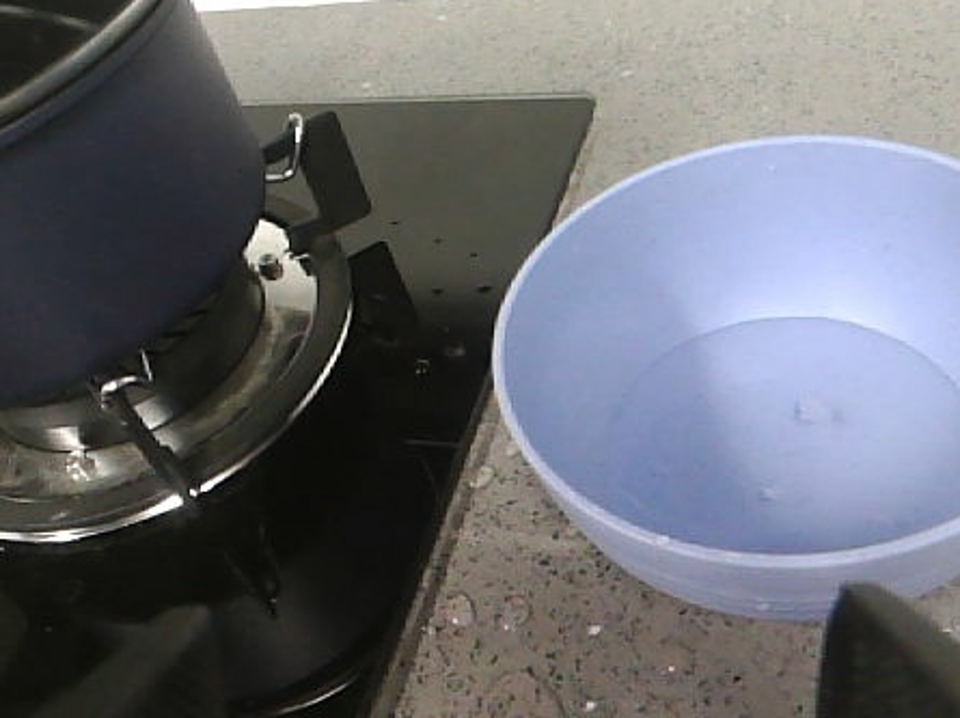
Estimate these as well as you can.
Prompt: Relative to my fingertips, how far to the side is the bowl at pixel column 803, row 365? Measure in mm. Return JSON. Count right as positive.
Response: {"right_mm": 89}

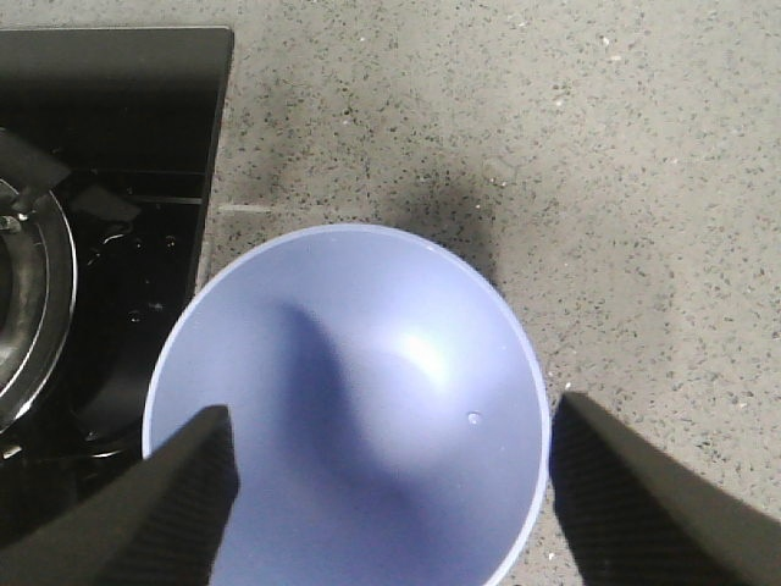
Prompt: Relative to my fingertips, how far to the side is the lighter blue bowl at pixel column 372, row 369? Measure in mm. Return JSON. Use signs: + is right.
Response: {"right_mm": -9}

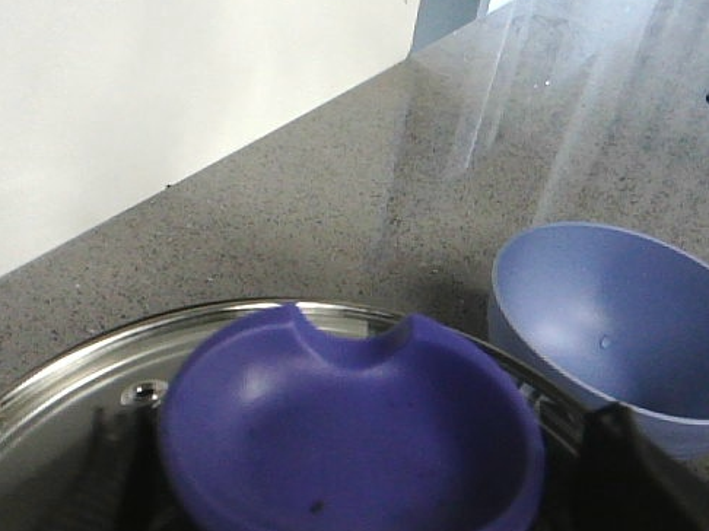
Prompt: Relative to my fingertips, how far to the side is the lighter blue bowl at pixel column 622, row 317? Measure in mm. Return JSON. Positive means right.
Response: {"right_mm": 153}

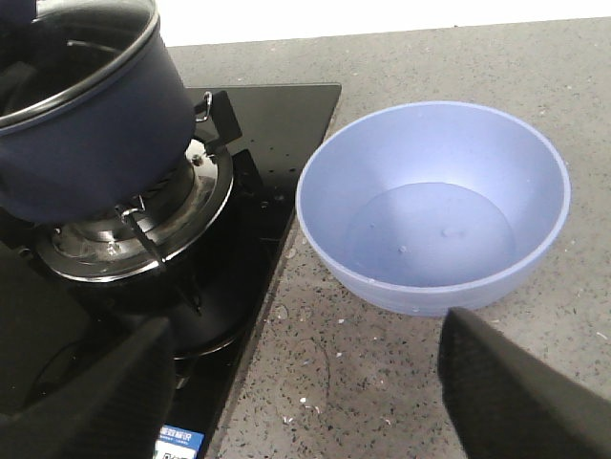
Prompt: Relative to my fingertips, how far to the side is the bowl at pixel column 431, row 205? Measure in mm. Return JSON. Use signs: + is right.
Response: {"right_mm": 89}

